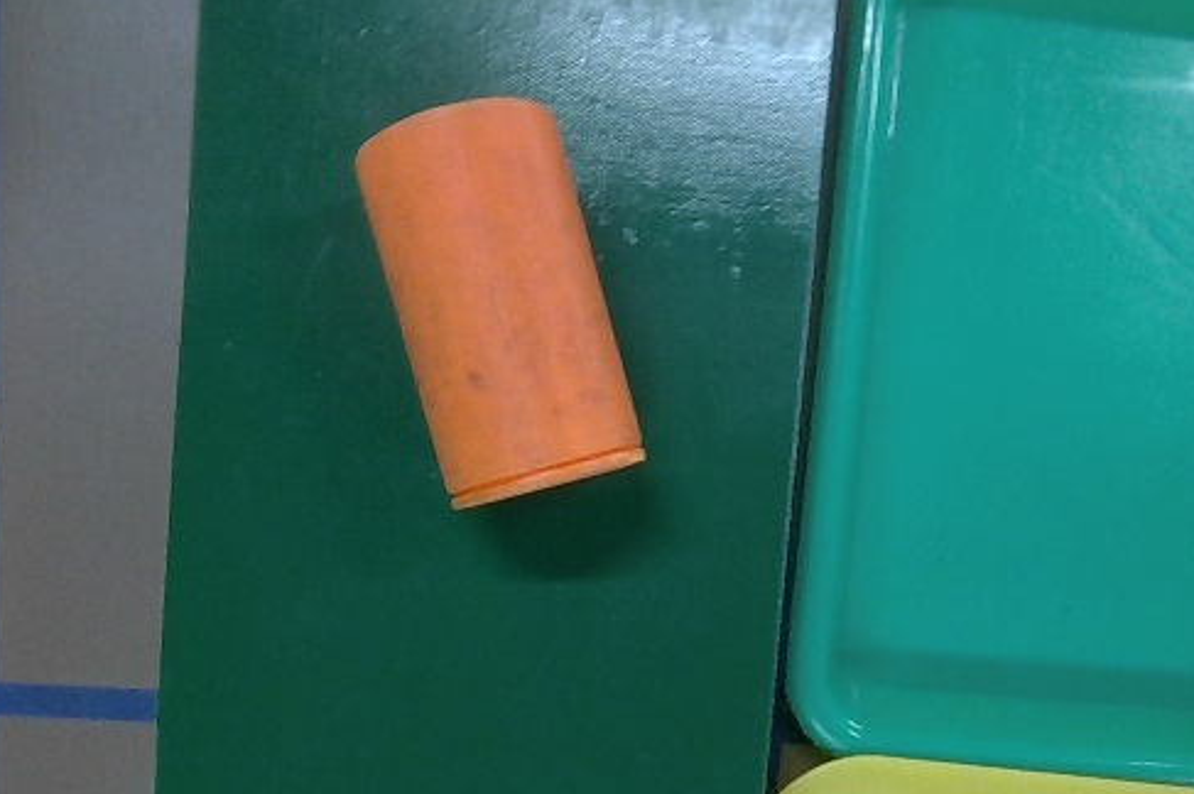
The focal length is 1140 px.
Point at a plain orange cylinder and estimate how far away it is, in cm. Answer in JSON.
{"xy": [469, 182], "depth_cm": 23.7}
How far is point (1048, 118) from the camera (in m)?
0.35
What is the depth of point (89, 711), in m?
0.34
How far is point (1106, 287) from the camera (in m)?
0.35
